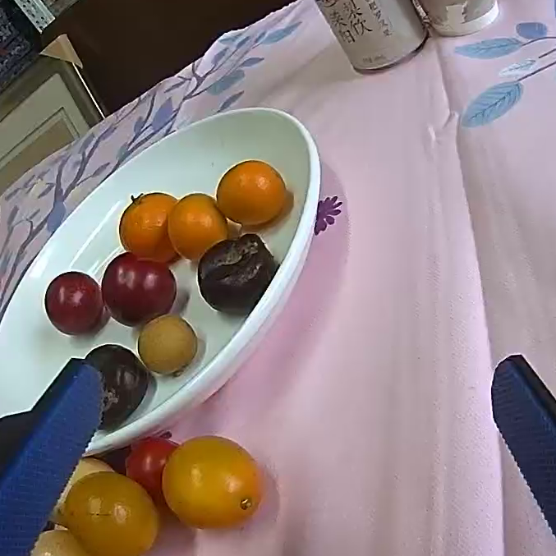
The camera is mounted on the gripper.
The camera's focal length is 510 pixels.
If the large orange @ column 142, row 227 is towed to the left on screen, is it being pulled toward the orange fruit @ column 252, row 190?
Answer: No
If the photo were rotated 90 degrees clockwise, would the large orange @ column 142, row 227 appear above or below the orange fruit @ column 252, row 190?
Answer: Above
